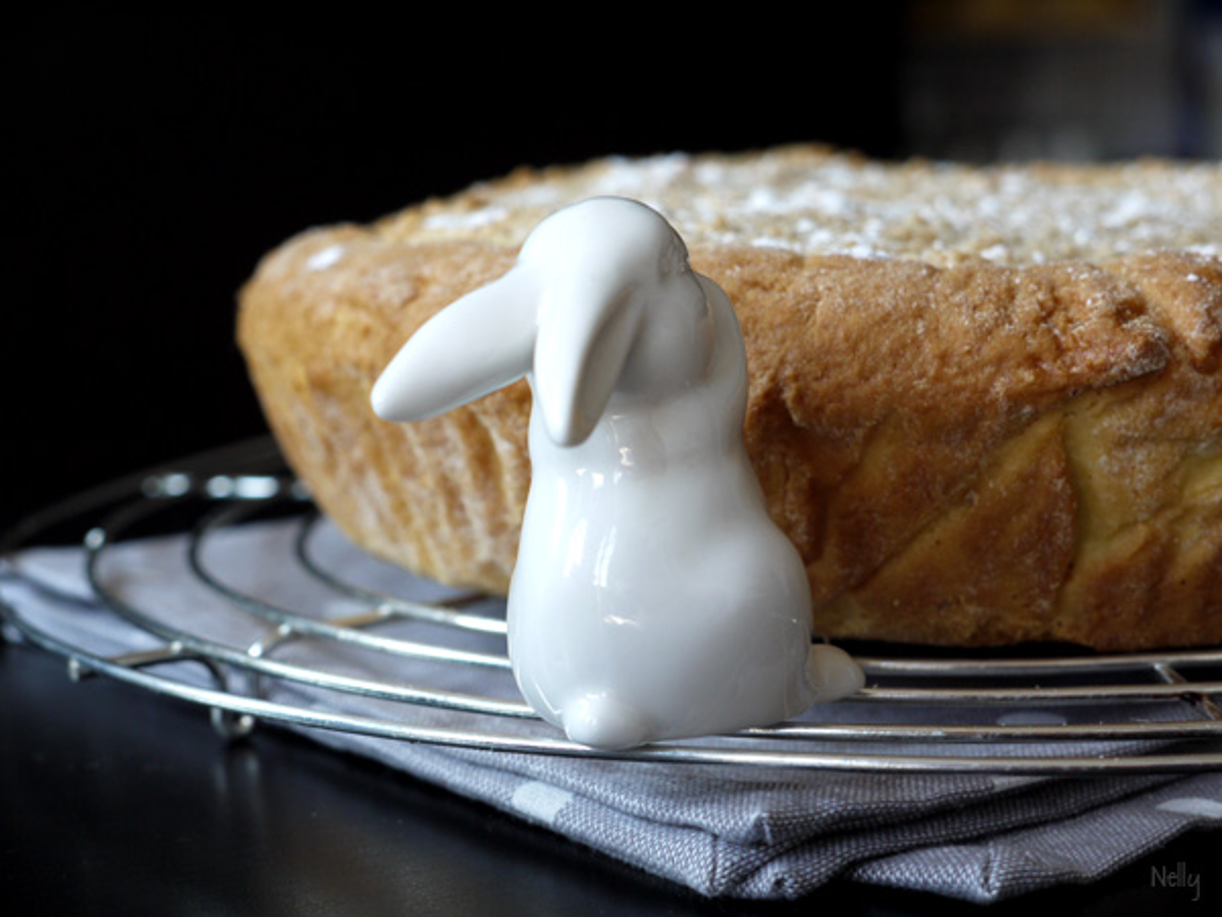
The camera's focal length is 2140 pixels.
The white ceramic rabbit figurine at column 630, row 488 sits 309 mm from the camera.
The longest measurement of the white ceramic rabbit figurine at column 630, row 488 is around 77 mm.
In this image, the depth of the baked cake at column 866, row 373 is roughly 351 mm.
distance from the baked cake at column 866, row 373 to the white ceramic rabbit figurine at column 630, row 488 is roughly 60 mm
